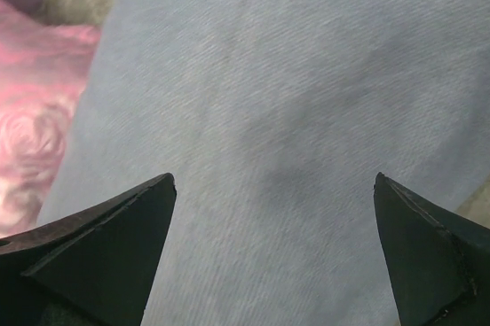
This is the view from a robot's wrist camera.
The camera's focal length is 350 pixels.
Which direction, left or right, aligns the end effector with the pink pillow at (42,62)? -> left
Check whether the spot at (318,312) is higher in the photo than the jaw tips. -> no
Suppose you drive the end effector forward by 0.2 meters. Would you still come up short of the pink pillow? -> yes
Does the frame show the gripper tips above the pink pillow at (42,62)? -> no
